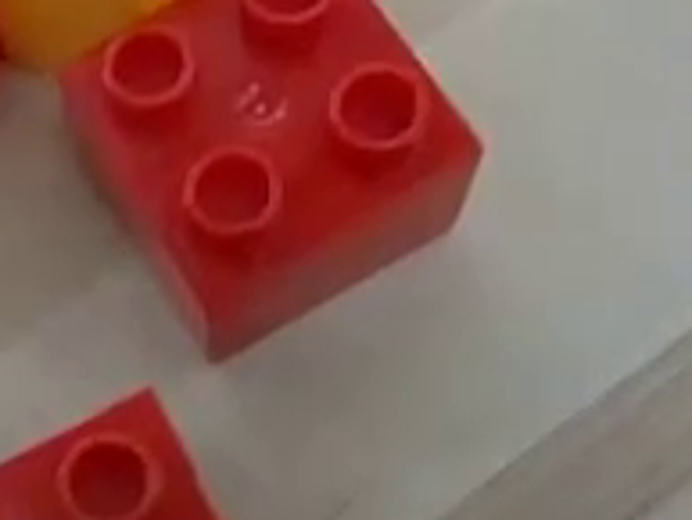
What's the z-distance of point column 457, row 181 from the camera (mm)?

Around 123mm.

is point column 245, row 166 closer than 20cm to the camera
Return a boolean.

True

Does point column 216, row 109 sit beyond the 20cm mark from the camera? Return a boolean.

False

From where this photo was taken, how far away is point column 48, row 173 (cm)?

Roughly 13.7cm.

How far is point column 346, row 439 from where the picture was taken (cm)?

Estimated at 12.9cm.

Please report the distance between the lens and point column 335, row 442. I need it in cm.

About 12.9cm from the camera.

